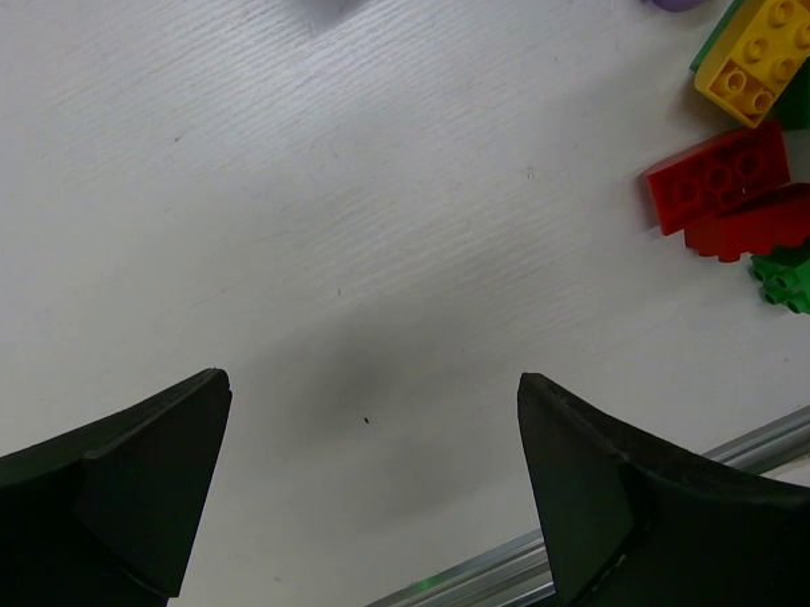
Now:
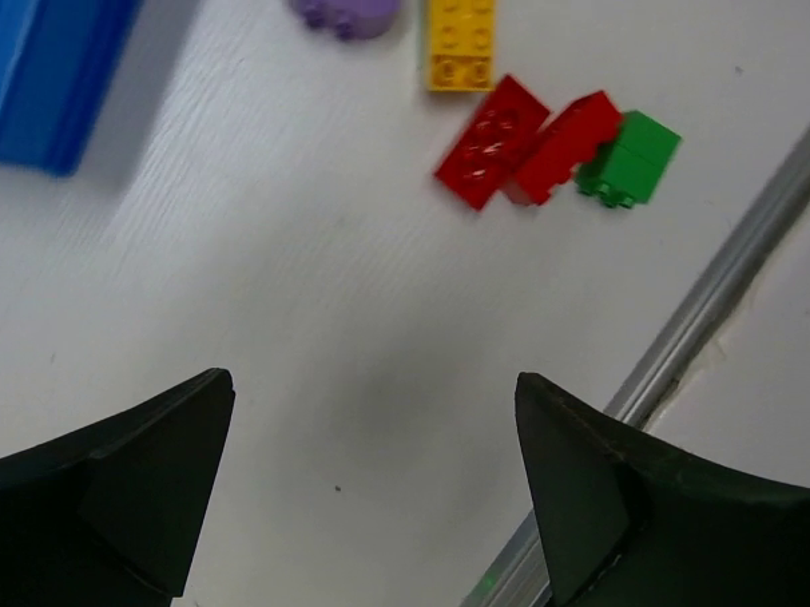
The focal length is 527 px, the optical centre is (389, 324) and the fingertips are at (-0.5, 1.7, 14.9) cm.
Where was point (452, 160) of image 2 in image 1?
[673, 171]
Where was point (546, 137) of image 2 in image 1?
[765, 202]
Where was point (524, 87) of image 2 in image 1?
[782, 143]
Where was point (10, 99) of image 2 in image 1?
out of view
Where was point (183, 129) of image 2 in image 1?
out of view
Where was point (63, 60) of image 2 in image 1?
out of view
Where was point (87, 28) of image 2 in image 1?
out of view
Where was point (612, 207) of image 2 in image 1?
[773, 303]
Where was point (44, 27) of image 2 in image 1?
out of view
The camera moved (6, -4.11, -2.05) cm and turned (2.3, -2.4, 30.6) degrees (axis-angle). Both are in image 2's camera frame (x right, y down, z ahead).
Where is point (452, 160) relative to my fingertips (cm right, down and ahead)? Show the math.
Same point in image 1: (673, 171)
Lens distortion: small
Corrected for the turn = (673, 171) rotated by (-2.3, 2.4, -30.6) degrees = (583, 61)
Disparity in x = 583 − 452 = 131 px
Pixels from centre = 583 − 389 = 194 px
Depth = (focal length × move right − pixels from centre × move ahead) ÷ disparity = (527 × 6 − 194 × (-2.05)) ÷ 131 = (3162 − (-397.7)) ÷ 131 = 3559.7 ÷ 131 = 27.2 cm
Right of the camera = (x − centre x) × depth ÷ focal length = (452 − 389) × 27.2 ÷ 527 = 3.3 cm
Down from the camera = (y − centre y) × depth ÷ focal length = (160 − 324) × 27.2 ÷ 527 = -8.5 cm
Offset = (right, down, depth) − fingertips = (3.3, -8.5, 27.2) − (-0.5, 1.7, 14.9) = (3.8, -10.2, 12.3) cm
Would closing now pinch that exact spot? no
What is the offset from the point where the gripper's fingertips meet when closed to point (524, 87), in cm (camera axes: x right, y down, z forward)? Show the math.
Same point in image 1: (782, 143)
Lens distortion: small
Corrected for the turn = (782, 143) rotated by (-2.3, 2.4, -30.6) degrees = (663, -20)
Disparity in x = 663 − 524 = 139 px
Pixels from centre = 663 − 389 = 274 px
Depth = (focal length × move right − pixels from centre × move ahead) ÷ disparity = (527 × 6 − 274 × (-2.05)) ÷ 139 = (3162 − (-561.7)) ÷ 139 = 3723.7 ÷ 139 = 26.8 cm
Right of the camera ≈ 6.9 cm
Down from the camera ≈ -12.2 cm
Offset = (right, down, depth) − fingertips = (6.9, -12.2, 26.8) − (-0.5, 1.7, 14.9) = (7.4, -13.9, 11.9) cm
Would closing now pinch that exact spot? no
